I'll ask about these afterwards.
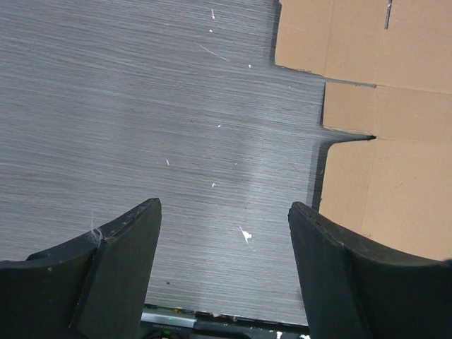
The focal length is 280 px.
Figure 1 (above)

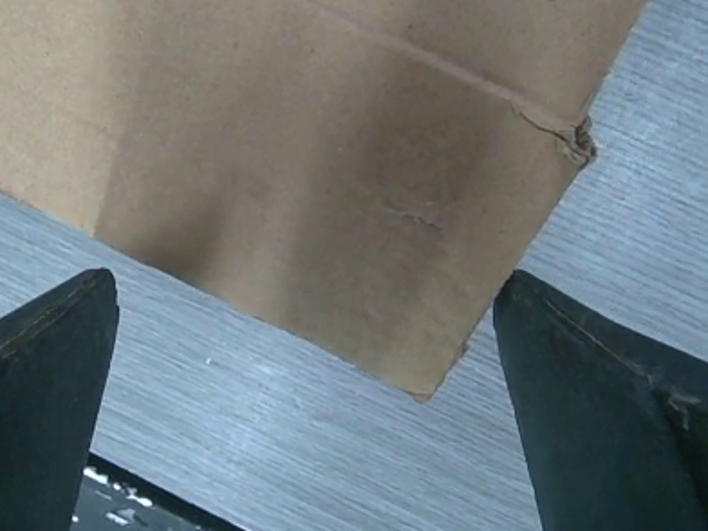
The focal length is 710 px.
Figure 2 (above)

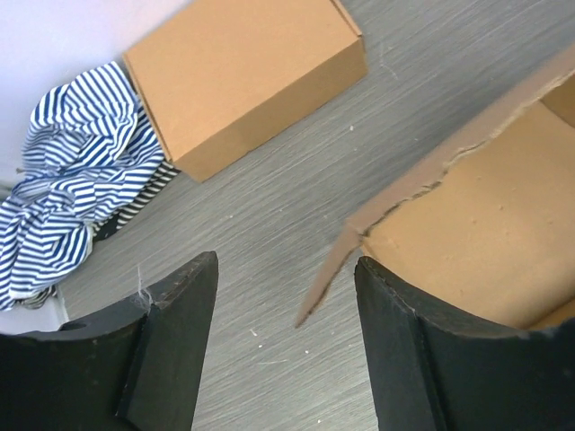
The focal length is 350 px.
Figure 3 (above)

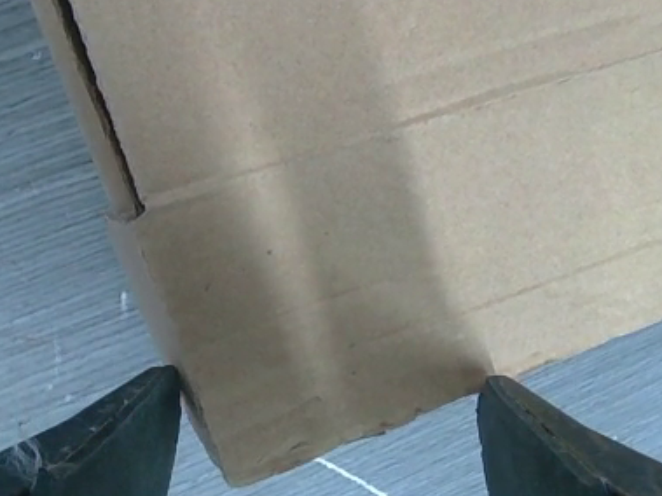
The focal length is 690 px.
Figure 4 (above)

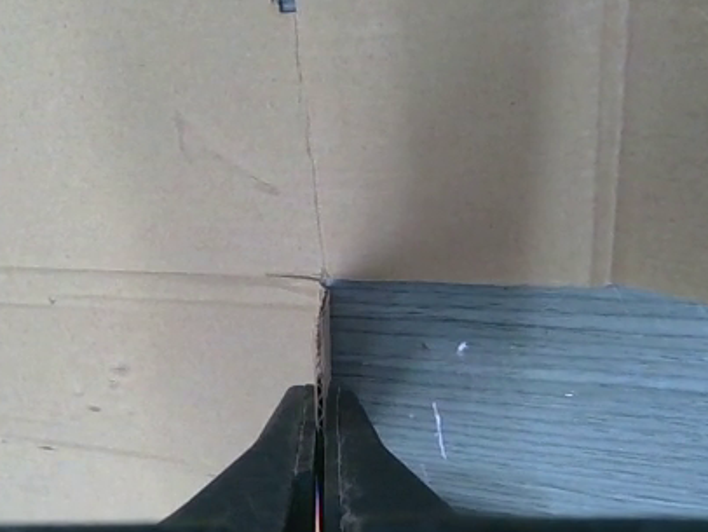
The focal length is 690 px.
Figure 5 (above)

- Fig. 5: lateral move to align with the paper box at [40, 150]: 7 cm to the left.
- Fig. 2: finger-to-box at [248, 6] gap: 6 cm.
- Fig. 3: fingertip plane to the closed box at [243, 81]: 30 cm.
